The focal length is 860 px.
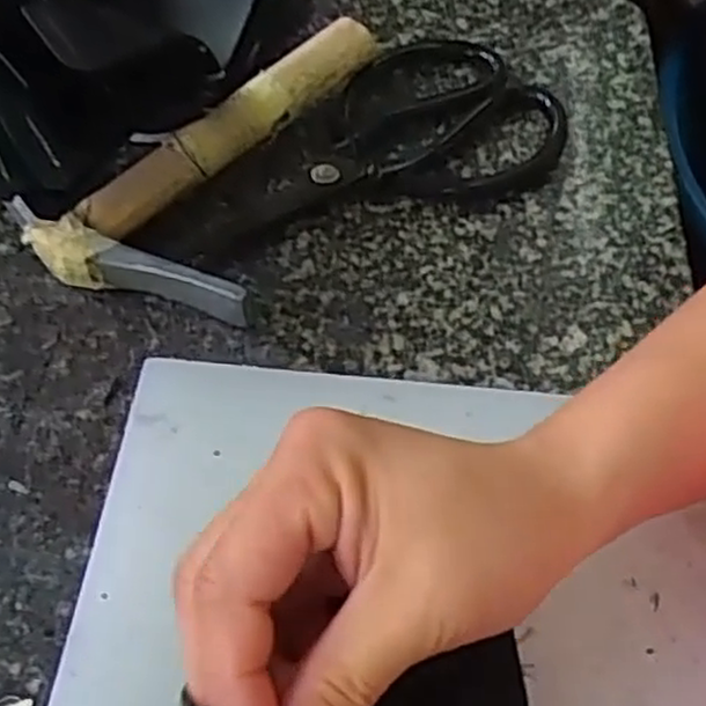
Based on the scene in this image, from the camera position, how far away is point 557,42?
449mm

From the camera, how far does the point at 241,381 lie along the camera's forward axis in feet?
0.985

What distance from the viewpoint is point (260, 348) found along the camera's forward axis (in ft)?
1.104

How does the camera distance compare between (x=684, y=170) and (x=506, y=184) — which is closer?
(x=506, y=184)

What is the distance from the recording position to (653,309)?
352mm

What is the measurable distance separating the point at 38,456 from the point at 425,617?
0.175m

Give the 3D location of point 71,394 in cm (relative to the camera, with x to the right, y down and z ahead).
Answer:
(-10.6, 1.6, 32.5)

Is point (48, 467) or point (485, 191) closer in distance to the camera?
point (48, 467)

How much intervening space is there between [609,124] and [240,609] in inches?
12.64

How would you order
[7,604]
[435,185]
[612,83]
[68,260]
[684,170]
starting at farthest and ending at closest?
[684,170] > [612,83] > [435,185] > [68,260] > [7,604]

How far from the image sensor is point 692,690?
24.3 cm

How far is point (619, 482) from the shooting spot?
21.6 centimetres

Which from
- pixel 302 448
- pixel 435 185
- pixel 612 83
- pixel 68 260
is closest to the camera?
pixel 302 448

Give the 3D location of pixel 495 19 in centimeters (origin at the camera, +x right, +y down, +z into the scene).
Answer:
(7.6, -17.8, 46.2)

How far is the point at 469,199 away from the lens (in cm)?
38.1

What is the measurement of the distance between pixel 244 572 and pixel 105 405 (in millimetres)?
156

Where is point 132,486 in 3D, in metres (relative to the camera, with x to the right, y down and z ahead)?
(-0.071, 0.043, 0.275)

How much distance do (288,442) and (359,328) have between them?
149 millimetres

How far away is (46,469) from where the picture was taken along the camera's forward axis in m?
0.306

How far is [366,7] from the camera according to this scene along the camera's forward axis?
46.5cm

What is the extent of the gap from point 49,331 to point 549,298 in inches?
7.92

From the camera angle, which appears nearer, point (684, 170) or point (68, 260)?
point (68, 260)

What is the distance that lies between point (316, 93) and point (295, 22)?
74mm
